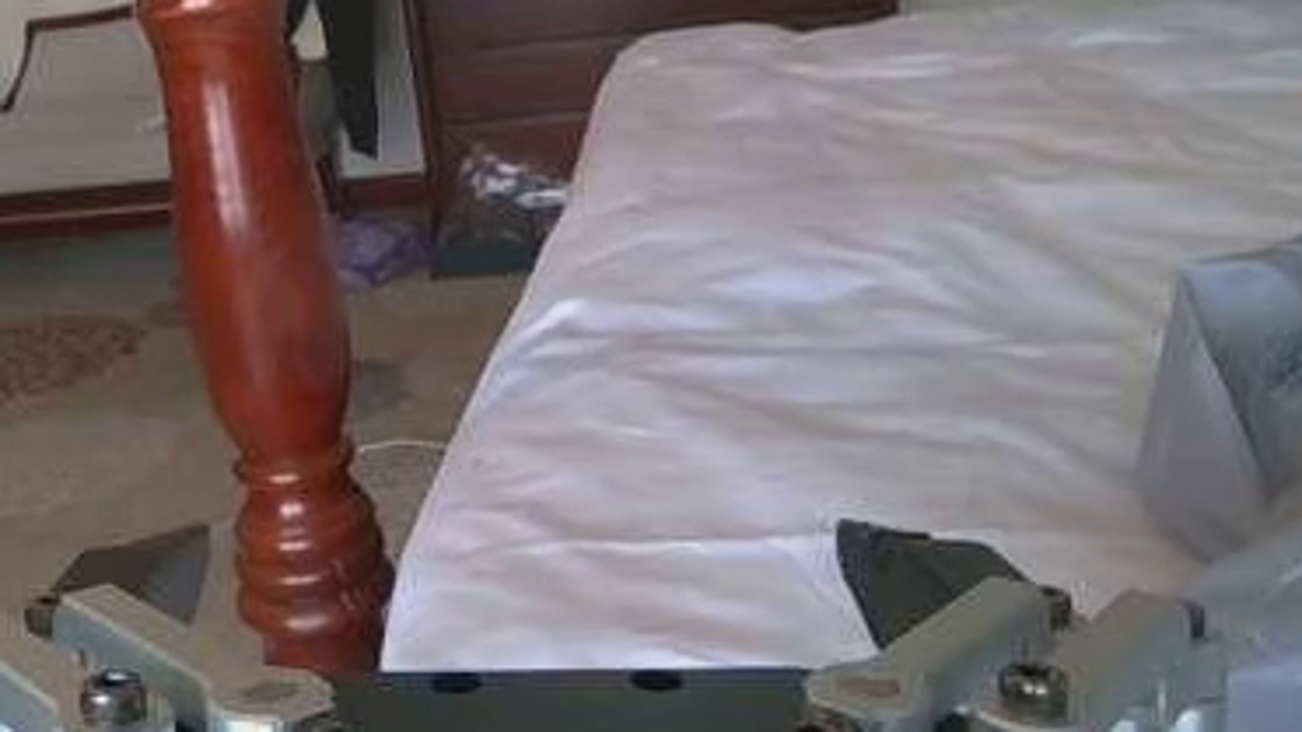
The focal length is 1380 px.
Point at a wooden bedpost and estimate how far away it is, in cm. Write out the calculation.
Pixel: (250, 215)
Edges: (150, 31), (281, 8)
Apparent span = sqrt((281 - 150)^2 + (31 - 8)^2) = 133 px
Real span: about 7.7 cm
Distance = focal length * real span / apparent span = 1380 * 7.7 / 133 = 79.9 cm
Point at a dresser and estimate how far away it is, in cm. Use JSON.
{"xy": [512, 50], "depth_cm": 337.1}
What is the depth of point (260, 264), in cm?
82.0
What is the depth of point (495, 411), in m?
0.683
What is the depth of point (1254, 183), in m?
0.840
